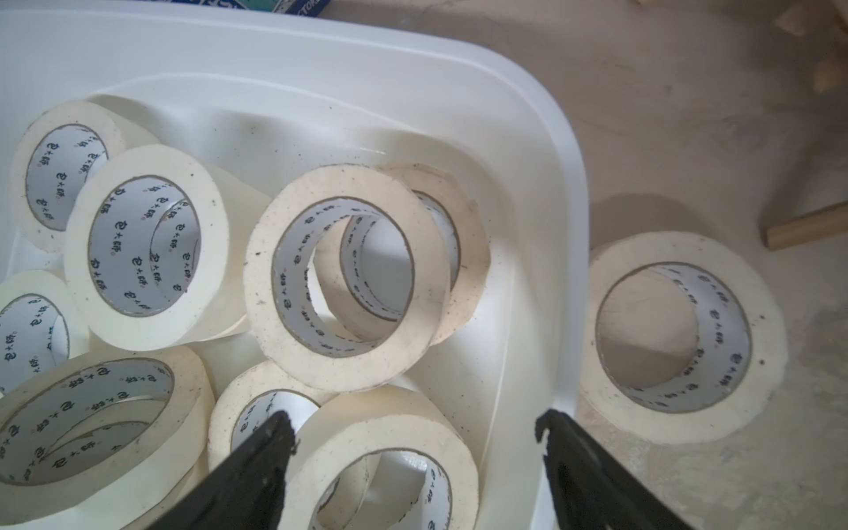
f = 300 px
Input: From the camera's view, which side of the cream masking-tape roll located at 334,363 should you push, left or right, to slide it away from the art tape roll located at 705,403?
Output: Right
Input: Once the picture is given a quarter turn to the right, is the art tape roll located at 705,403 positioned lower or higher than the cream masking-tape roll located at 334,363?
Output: Lower
